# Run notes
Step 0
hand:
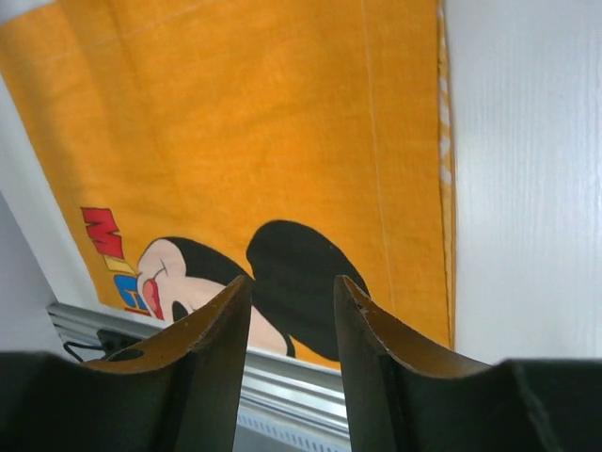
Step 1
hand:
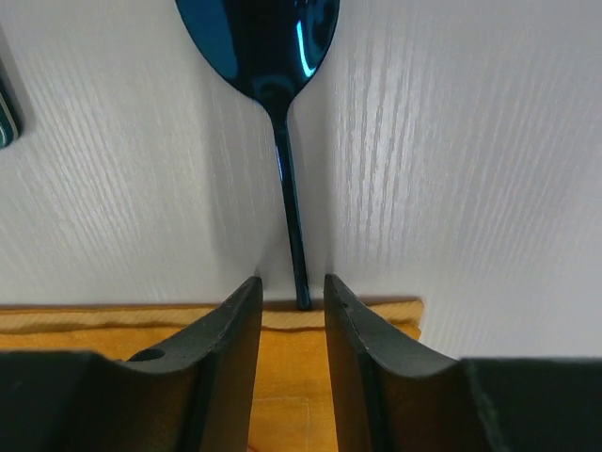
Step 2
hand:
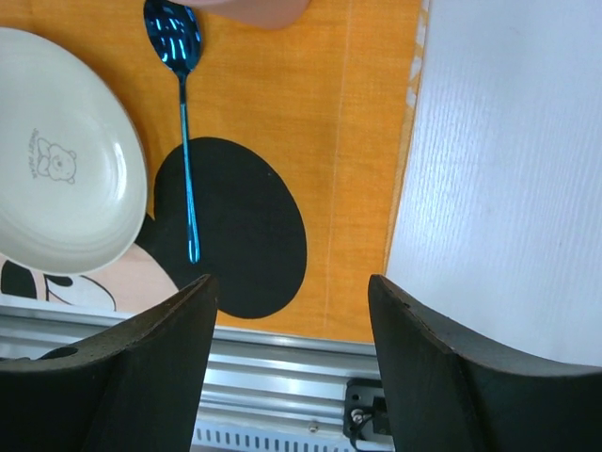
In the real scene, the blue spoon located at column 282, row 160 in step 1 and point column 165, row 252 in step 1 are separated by 58 millimeters, point to point.
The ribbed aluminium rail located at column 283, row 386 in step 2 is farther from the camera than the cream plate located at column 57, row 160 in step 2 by 57 millimeters.
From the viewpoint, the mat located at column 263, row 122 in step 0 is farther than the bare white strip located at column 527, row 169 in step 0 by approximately 82 millimeters.
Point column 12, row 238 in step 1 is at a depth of 132 millimeters.
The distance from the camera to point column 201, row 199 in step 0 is 392 millimeters.
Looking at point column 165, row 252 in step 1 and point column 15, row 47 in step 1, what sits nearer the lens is point column 15, row 47 in step 1.
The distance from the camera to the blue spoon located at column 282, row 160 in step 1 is 119 millimeters.
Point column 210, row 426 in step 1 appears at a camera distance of 61 millimeters.
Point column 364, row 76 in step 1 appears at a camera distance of 108 millimeters.
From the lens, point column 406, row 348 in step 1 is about 77 millimeters away.
